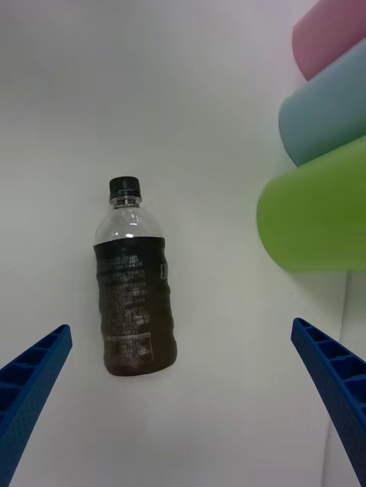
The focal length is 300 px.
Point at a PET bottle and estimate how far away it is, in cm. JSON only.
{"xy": [135, 305], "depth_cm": 25.9}
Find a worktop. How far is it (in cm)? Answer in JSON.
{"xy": [214, 137], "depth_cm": 40.3}
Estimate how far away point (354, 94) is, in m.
0.358
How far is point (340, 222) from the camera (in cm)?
30.8
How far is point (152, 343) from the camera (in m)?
0.258
